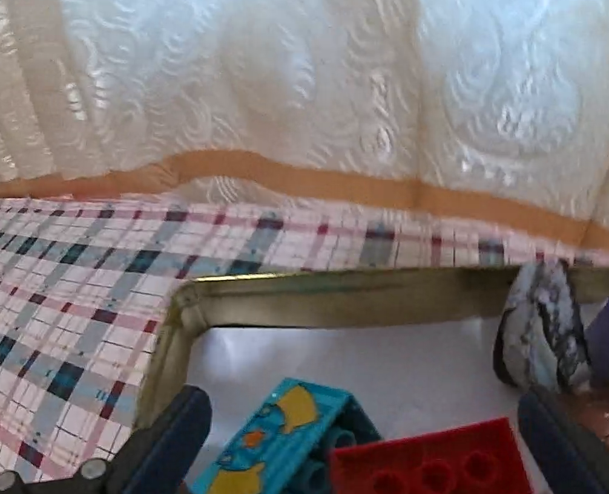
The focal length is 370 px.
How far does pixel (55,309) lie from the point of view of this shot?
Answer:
It's 23.5 cm away.
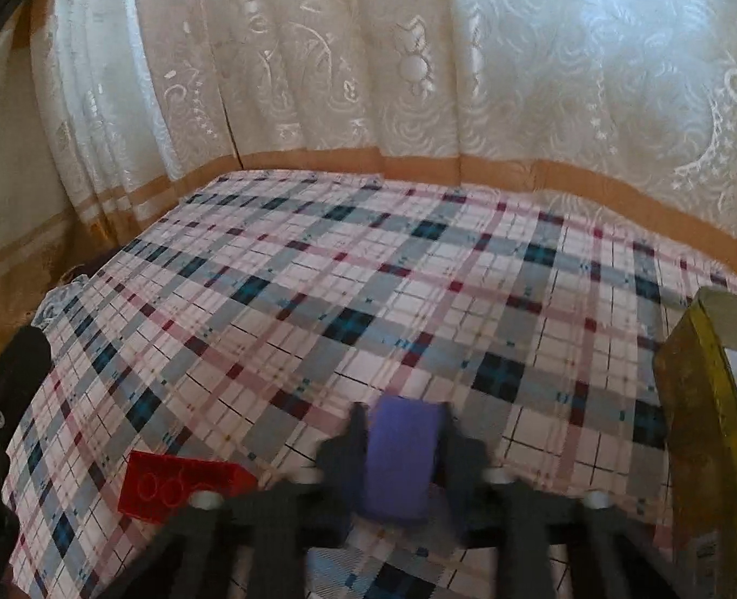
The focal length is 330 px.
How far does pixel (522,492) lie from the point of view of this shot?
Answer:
It's 6.4 cm away.
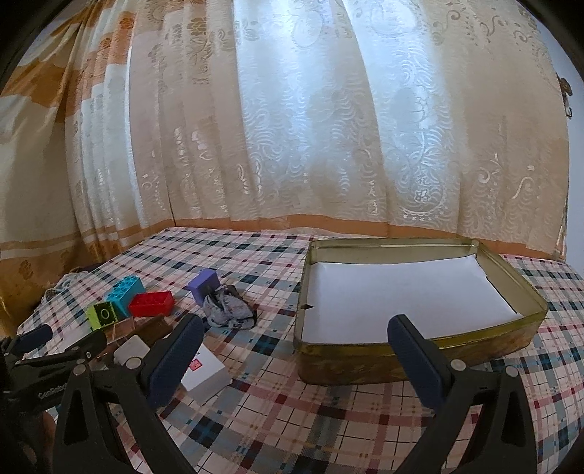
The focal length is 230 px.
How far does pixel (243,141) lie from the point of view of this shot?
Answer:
It's 42.1 cm away.
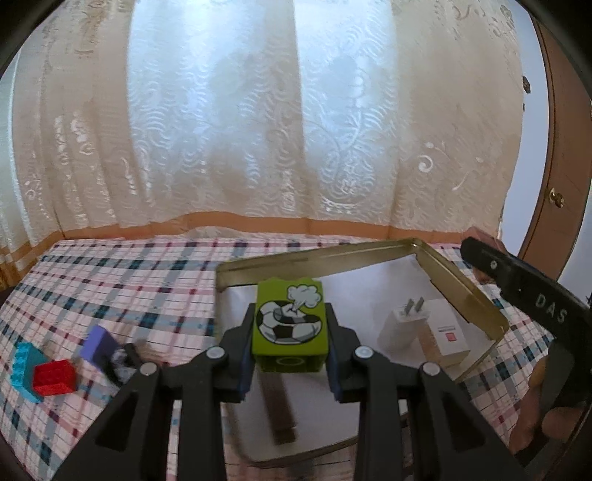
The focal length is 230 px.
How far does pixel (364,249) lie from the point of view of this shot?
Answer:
It's 29.0 cm away.
